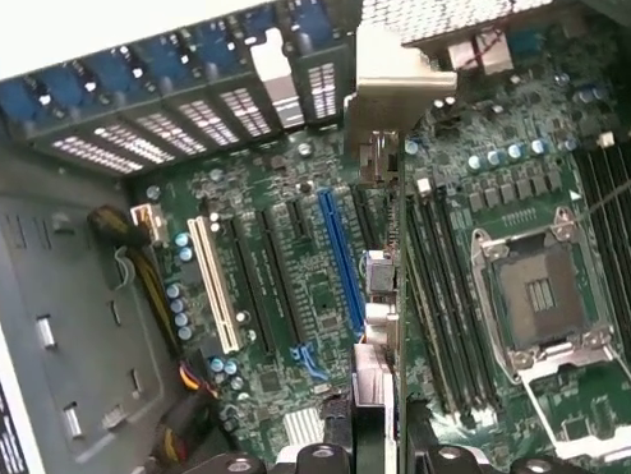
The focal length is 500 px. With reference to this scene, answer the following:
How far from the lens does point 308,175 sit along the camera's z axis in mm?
325

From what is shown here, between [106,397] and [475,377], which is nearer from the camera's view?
[106,397]

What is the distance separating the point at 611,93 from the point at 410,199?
14.8 cm

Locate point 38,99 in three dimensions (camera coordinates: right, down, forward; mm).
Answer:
(-115, -57, 219)

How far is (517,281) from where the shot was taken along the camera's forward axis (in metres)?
0.311

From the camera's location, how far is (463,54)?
11.52 inches

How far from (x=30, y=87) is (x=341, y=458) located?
0.193 meters

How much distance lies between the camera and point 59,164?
260mm

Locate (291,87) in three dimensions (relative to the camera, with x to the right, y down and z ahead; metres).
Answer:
(-0.011, -0.073, 0.252)

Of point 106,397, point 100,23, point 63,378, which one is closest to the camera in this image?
point 100,23

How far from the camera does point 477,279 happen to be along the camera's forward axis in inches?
12.37

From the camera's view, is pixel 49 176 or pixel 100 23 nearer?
pixel 100 23

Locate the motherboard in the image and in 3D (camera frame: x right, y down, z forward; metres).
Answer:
(299, 276), at (-0.010, 0.026, 0.322)

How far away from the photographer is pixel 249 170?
328mm

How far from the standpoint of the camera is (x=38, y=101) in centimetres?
21.9

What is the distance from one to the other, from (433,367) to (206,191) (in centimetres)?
18.4

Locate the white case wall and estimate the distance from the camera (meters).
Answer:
(17, 32), 0.181 meters

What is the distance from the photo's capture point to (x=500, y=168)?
316 mm

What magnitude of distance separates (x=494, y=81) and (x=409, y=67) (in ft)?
0.756
